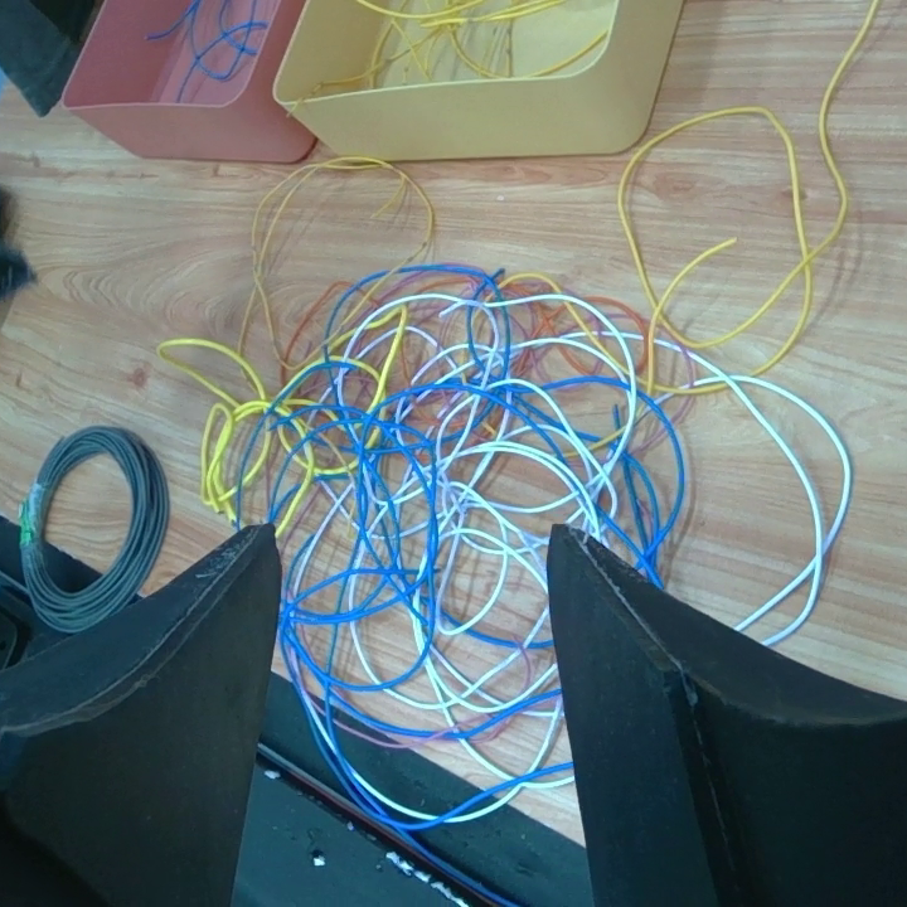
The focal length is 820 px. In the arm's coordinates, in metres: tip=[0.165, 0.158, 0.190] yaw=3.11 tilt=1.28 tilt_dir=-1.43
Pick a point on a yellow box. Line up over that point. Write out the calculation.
Yellow box: at (576, 111)
Where the gripper would land: (661, 643)
Offset right in the image ≈ -0.001 m
Offset up in the image ≈ 0.212 m
Image right, in the arm's axes = (cos(yaw), sin(yaw)) = (cos(3.11), sin(3.11)) = (-1.000, 0.032)
Image up, in the arm's axes = (-sin(yaw), cos(yaw)) = (-0.032, -1.000)
Move = offset right * image right + offset up * image up = -0.001 * (-1.000, 0.032) + 0.212 * (-0.032, -1.000) = (-0.006, -0.212) m
New position = tip + move = (0.165, 0.158) + (-0.006, -0.212) = (0.159, -0.054) m
Length of the move = sqrt((-0.006)^2 + (-0.212)^2) = 0.212 m
Already lined up (within 0.02 m)? 0.212 >= 0.02, so no
